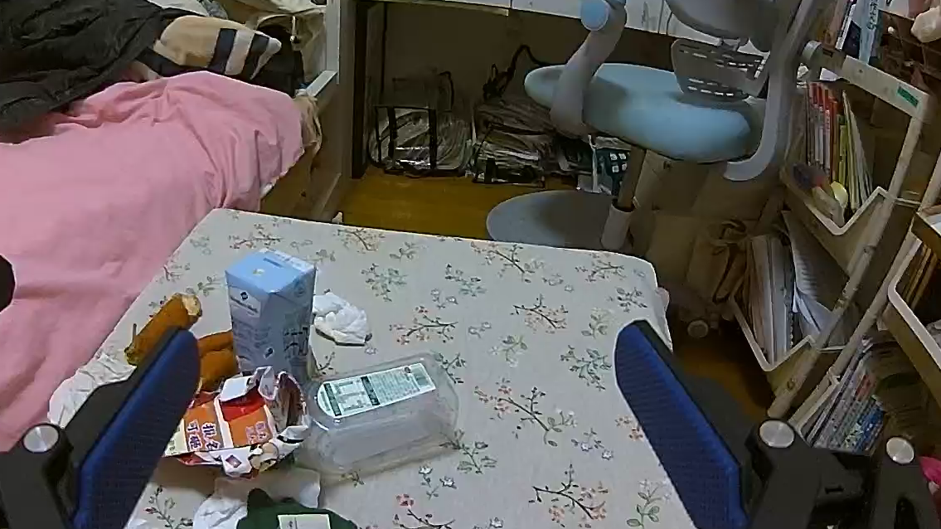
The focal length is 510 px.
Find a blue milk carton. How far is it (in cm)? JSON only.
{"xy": [268, 308], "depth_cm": 29.9}
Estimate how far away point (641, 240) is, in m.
1.034
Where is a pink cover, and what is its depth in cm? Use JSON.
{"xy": [32, 178], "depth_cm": 50.1}
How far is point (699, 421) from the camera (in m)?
0.071
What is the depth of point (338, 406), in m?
0.302
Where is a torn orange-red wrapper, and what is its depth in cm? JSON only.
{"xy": [235, 419], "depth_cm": 28.7}
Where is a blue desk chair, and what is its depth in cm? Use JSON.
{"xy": [679, 64], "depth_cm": 65.2}
